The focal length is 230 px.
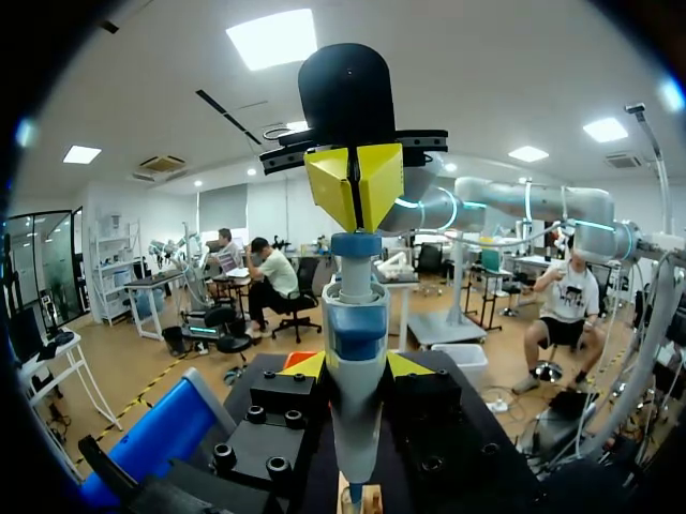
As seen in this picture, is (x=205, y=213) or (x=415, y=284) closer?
(x=415, y=284)

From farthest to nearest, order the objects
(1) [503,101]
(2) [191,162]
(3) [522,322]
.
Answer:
(2) [191,162]
(3) [522,322]
(1) [503,101]

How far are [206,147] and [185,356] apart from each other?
2.901 meters

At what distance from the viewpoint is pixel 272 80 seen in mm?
1443

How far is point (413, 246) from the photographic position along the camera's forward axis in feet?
16.695

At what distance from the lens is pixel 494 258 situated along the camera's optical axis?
7.415 ft

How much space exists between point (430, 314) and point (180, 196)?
6.339 metres

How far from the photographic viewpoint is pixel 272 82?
148.0 cm

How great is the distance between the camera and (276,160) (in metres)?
0.143

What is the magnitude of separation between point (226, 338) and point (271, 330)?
0.987 meters

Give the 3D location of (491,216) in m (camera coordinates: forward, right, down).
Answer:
(5.310, 3.776, -1.393)

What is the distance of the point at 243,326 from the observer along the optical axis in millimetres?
2567

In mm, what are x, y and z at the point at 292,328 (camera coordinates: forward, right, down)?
(2712, -768, 760)

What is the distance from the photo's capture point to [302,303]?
243.5 cm

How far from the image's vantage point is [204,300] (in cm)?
243.8

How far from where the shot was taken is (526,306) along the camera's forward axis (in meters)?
2.937

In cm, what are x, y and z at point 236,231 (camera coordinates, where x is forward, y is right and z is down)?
(522.2, -298.9, -91.6)

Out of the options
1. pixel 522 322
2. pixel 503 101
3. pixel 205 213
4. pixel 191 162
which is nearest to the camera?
pixel 503 101

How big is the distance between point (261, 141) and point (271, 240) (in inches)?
108.97

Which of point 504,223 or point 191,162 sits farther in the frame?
point 504,223

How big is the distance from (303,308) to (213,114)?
2488 millimetres

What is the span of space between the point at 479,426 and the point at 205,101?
2862mm

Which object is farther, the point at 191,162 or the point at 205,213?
the point at 205,213
